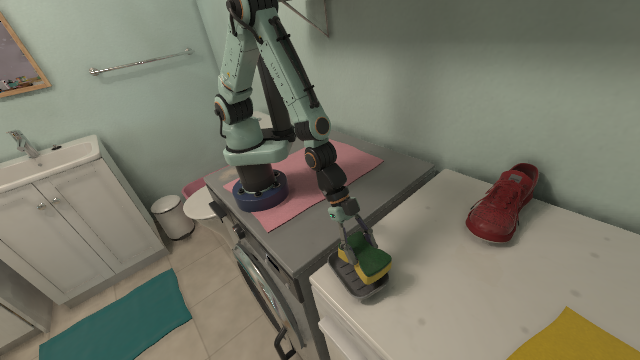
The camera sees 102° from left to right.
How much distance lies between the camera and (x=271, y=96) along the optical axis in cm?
66.0

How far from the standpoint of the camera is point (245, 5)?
0.39 m

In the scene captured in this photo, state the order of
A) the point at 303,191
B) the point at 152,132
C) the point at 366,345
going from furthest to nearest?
1. the point at 152,132
2. the point at 303,191
3. the point at 366,345

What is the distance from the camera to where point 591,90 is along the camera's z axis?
1.698 feet

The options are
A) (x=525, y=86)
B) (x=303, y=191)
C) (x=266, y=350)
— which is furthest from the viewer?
(x=266, y=350)

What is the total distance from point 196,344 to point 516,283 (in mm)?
1440

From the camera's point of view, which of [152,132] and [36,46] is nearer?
[36,46]

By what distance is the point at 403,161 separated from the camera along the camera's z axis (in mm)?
881

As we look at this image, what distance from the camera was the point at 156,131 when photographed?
74.24 inches

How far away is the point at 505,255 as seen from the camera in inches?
21.13

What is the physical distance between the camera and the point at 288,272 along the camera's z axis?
59.2 centimetres

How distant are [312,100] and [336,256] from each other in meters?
0.34

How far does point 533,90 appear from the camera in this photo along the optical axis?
588 millimetres

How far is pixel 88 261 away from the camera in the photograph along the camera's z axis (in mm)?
1520

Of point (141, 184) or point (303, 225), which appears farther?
point (141, 184)

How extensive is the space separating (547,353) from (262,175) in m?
0.67

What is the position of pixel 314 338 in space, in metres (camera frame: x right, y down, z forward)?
(-0.016, 0.450, 0.742)

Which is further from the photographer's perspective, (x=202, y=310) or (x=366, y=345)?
(x=202, y=310)

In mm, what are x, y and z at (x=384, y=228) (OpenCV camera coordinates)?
(159, 120, 643)

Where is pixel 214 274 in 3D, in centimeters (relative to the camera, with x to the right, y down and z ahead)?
(-67.2, 60.2, 166.3)

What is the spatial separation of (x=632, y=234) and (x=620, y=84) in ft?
1.00

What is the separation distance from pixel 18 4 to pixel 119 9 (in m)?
0.42

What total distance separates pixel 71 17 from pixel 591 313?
234.7cm
